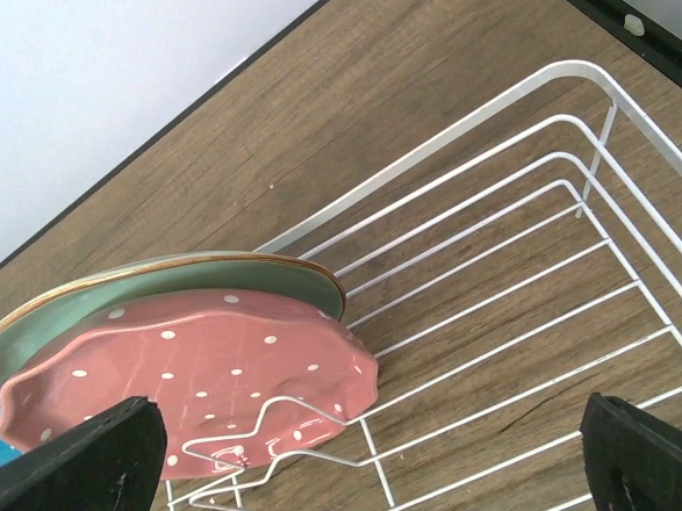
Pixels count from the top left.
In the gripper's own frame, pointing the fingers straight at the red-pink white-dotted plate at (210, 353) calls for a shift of 81 millimeters left and 68 millimeters down.
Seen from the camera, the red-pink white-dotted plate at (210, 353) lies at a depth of 228 millimeters.
